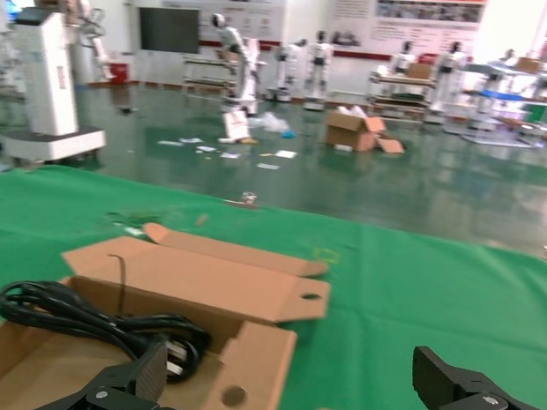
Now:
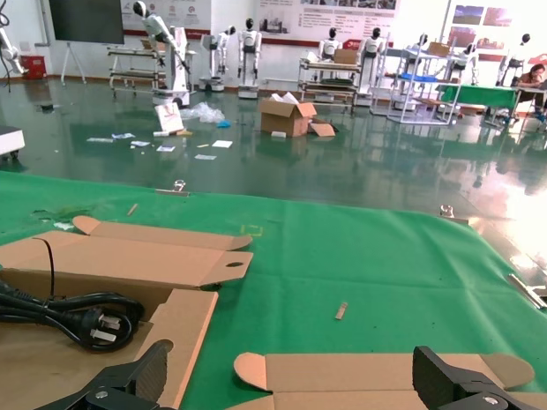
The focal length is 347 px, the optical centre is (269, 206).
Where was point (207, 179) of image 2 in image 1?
[268, 188]
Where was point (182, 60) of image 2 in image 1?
[252, 70]
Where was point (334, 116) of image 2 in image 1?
[402, 132]
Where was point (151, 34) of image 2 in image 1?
[225, 45]
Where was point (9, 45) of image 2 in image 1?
[101, 53]
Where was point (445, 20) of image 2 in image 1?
[537, 34]
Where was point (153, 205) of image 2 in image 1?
[222, 217]
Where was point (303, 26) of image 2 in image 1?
[376, 39]
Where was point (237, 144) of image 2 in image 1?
[300, 155]
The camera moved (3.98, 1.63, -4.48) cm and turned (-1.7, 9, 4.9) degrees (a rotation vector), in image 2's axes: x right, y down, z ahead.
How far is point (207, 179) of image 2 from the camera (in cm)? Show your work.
Match in image 1: (268, 188)
Lens distortion: small
Without the rotation = (268, 188) rotated by (1.7, -9, -4.9) degrees = (211, 180)
Shift in x = 211 - 207 = 4 px, too small to triangulate
Depth by eye ≈ 286.5 cm
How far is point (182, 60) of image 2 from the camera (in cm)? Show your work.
Match in image 1: (252, 70)
Lens distortion: small
Without the rotation = (252, 70) rotated by (1.7, -9, -4.9) degrees = (183, 59)
Shift in x = 183 - 182 = 1 px, too small to triangulate
Depth by eye ≈ 475.3 cm
